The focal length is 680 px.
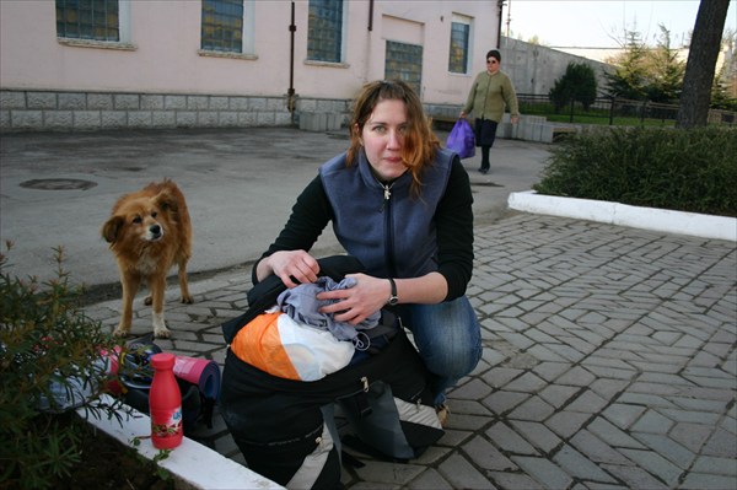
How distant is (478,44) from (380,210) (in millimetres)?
24247

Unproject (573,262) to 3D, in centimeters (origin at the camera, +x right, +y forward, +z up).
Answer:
(198, 659, -17)

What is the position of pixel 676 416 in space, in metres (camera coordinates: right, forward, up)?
(1.58, 3.51, -0.89)

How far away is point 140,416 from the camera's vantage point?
2.47 m

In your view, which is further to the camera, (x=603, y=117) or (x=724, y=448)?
(x=603, y=117)

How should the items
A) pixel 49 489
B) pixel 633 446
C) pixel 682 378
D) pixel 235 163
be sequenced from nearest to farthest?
pixel 49 489 < pixel 633 446 < pixel 682 378 < pixel 235 163

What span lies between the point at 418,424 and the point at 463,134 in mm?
9196

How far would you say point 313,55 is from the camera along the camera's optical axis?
788 inches

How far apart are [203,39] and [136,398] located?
1551cm

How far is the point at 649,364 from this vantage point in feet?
13.7

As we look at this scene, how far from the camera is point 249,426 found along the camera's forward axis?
2.58 metres

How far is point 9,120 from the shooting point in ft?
43.4

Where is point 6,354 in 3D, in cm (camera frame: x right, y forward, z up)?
(-98, 184, -30)

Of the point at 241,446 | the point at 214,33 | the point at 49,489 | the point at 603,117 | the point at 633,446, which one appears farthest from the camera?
the point at 603,117

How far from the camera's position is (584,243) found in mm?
7438

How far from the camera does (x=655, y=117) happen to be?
21922mm

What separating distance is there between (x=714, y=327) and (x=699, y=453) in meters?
2.02

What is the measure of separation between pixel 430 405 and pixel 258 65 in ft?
53.7

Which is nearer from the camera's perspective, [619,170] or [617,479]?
[617,479]

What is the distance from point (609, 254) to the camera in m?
6.97

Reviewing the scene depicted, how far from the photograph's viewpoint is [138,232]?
3953 millimetres

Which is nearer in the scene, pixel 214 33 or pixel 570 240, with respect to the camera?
pixel 570 240

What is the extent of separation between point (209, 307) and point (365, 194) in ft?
7.01
